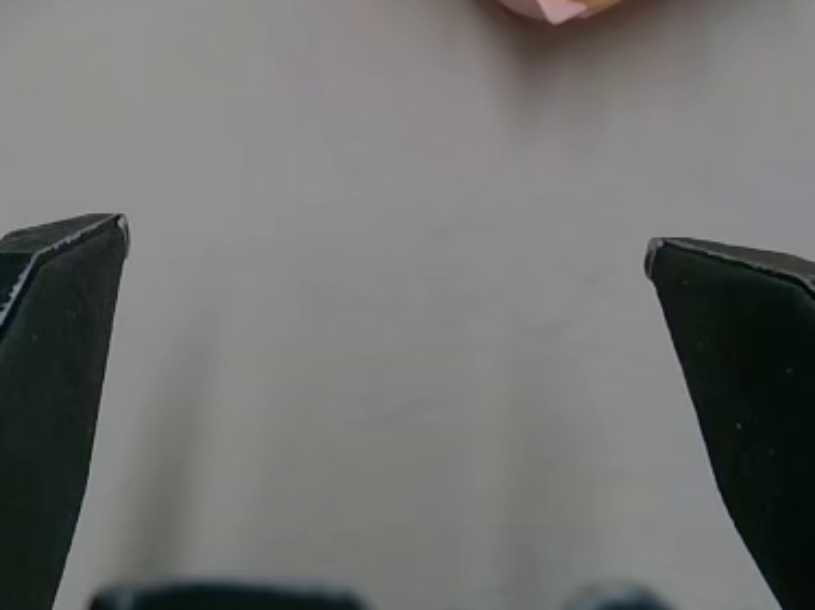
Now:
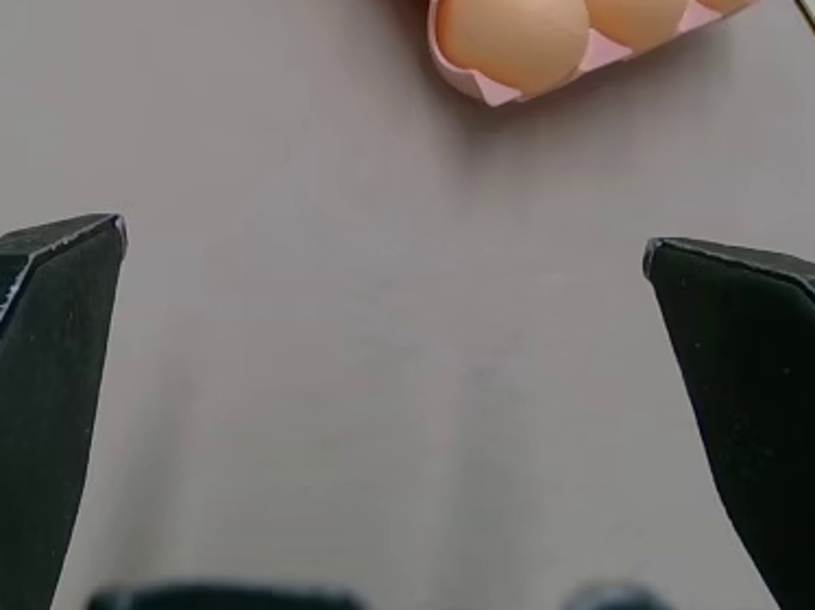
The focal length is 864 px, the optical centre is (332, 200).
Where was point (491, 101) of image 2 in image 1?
[552, 19]
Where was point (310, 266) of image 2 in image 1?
[360, 218]
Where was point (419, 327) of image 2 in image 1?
[486, 278]
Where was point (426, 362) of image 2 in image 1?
[496, 316]
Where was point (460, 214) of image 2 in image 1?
[524, 148]
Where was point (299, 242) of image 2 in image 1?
[346, 192]
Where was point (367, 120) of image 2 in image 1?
[412, 50]
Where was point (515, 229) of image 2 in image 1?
[585, 161]
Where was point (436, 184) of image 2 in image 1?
[495, 115]
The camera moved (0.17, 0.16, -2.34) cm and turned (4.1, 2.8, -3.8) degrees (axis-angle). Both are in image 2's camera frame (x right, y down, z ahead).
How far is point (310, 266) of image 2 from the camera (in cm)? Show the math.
Match in image 1: (360, 218)
Lens distortion: small
With the camera's turn undone = (360, 218) rotated by (-4.1, -2.8, 3.8) degrees = (314, 280)
Shift in y = 280 - 266 = 14 px
Pixels from centre = 280 - 200 = 80 px
Depth = (focal length × move down - pixels from centre × move ahead) / shift = (864 × 0.16 - 80 × (-2.34)) / 14 = (138.24 - (-187.2)) / 14 = 325.44 / 14 = 23.2 cm
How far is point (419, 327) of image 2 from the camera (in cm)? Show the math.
Match in image 1: (486, 278)
Lens distortion: small
With the camera's turn undone = (486, 278) rotated by (-4.1, -2.8, 3.8) degrees = (436, 349)
Shift in y = 349 - 327 = 22 px
Pixels from centre = 349 - 200 = 149 px
Depth = (focal length × move down - pixels from centre × move ahead) / shift = (864 × 0.16 - 149 × (-2.34)) / 22 = (138.24 - (-348.66)) / 22 = 486.9 / 22 = 22.1 cm
